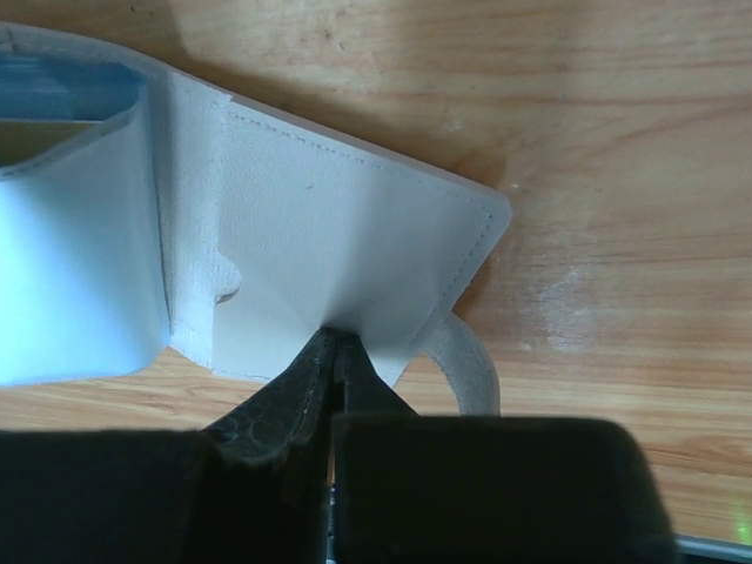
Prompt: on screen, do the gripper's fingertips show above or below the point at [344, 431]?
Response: above

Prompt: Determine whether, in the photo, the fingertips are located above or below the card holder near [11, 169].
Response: below

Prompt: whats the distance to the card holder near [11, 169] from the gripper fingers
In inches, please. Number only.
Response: 3.5

